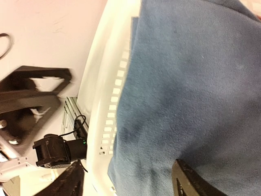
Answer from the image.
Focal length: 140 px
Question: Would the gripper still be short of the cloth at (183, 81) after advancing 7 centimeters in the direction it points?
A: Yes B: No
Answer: B

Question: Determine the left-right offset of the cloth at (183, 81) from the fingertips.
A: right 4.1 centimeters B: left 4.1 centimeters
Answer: A

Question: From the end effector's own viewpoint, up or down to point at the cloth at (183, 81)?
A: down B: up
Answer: B

